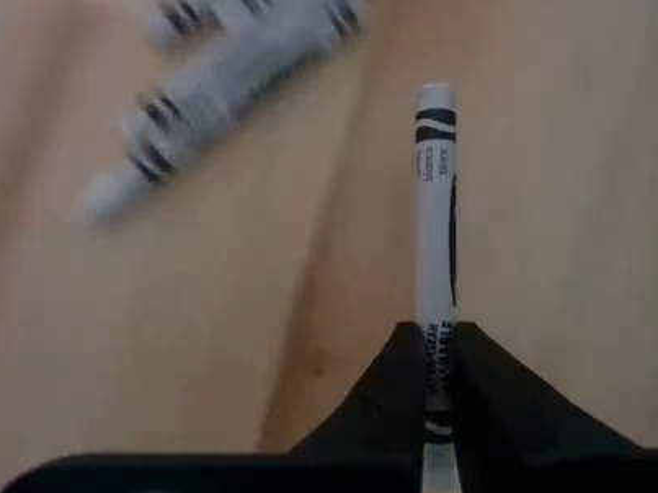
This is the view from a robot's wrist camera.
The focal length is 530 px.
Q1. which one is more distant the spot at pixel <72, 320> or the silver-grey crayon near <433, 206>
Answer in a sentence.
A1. In terms of distance to the camera, between the spot at pixel <72, 320> and the silver-grey crayon near <433, 206> the larger belongs to the spot at pixel <72, 320>.

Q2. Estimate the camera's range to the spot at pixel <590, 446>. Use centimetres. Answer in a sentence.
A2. From the lens, the spot at pixel <590, 446> is about 5.7 cm away.

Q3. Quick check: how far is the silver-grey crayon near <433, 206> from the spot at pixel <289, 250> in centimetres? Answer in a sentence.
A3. From the silver-grey crayon near <433, 206> to the spot at pixel <289, 250> it is 4.6 cm.

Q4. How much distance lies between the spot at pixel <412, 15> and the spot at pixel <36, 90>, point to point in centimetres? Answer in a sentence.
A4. The distance separating the spot at pixel <412, 15> and the spot at pixel <36, 90> is roughly 9.9 cm.

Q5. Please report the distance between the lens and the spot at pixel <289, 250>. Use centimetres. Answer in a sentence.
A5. Seen from the camera, the spot at pixel <289, 250> lies at a depth of 13.6 cm.

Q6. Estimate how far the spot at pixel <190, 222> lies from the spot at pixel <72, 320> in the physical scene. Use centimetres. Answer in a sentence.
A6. distance from the spot at pixel <72, 320> to the spot at pixel <190, 222> is roughly 3.6 cm

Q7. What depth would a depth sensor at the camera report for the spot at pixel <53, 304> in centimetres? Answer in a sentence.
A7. The camera is separated from the spot at pixel <53, 304> by 13.4 cm.

